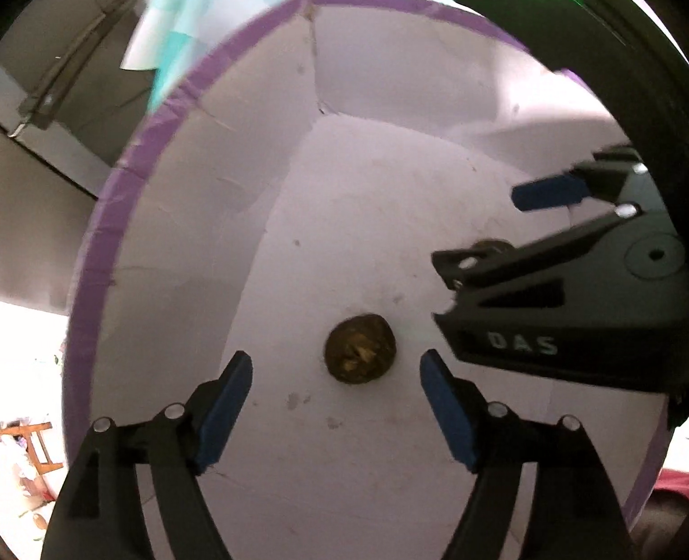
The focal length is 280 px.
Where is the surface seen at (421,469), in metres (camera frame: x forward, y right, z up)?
(0.166, 0.059, -0.141)

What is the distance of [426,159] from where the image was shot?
8.61 inches

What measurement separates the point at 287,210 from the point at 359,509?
0.789ft

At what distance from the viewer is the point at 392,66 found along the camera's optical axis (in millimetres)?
155

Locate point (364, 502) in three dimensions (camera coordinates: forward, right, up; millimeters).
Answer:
(160, 16, -167)

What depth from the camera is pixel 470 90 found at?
15.6 centimetres

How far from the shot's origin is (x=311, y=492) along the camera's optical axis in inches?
6.36

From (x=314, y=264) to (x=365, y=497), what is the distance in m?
0.182

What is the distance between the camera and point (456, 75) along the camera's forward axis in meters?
0.147

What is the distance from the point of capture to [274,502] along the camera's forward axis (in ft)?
0.517

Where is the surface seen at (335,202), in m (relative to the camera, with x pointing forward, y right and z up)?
(0.209, -0.007, 0.060)

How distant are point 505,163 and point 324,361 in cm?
22.9

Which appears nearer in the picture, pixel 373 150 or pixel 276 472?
pixel 276 472

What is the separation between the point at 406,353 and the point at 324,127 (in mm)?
200

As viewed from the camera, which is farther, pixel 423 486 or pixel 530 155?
pixel 530 155

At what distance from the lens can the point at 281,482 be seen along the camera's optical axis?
0.533 ft

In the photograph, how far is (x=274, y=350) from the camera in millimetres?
185

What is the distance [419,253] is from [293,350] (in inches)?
4.51

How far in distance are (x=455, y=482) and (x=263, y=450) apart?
0.499 ft

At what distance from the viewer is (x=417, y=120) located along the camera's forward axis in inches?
7.90
